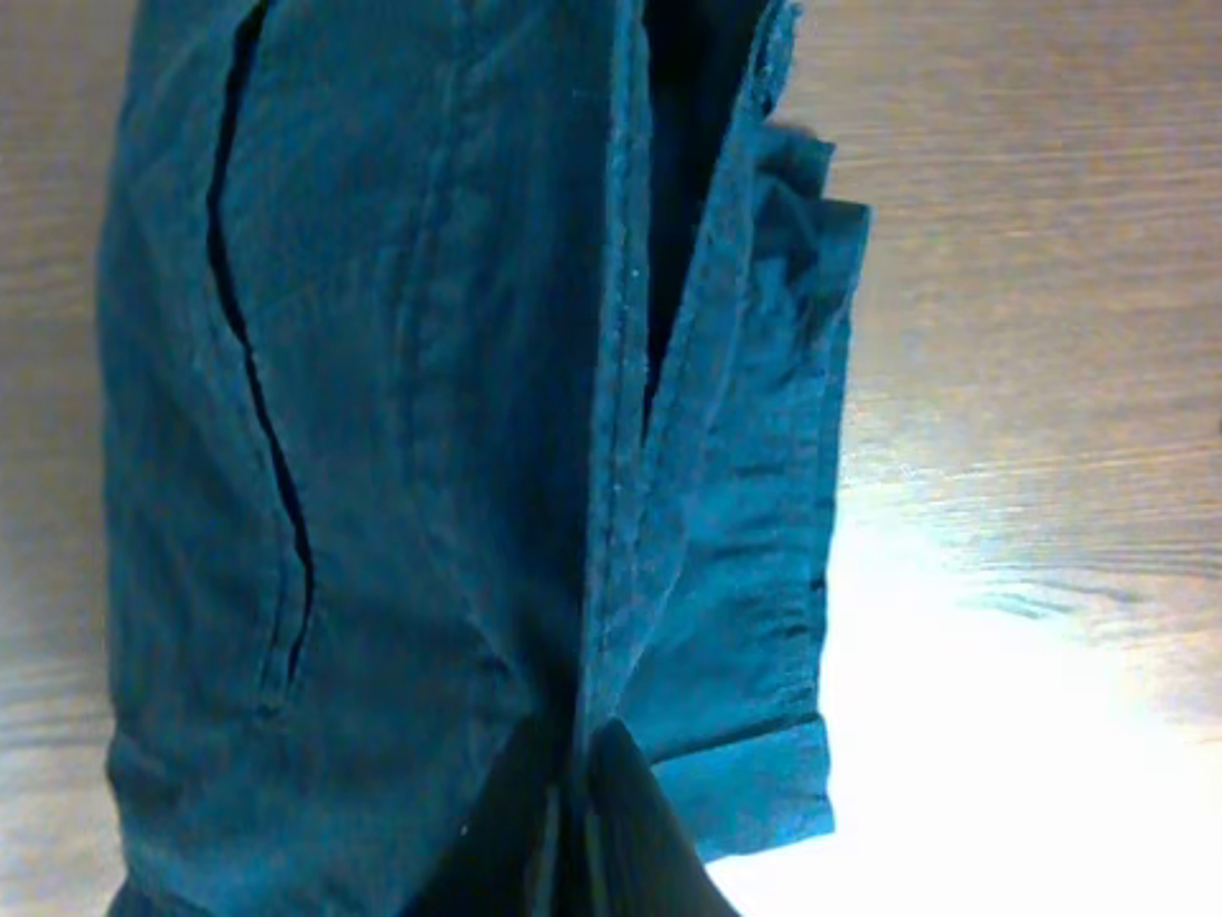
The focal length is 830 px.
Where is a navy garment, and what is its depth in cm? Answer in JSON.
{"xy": [474, 431], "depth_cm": 30.9}
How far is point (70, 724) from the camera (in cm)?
30.9
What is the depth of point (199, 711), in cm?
31.3
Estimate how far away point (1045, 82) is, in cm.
34.2
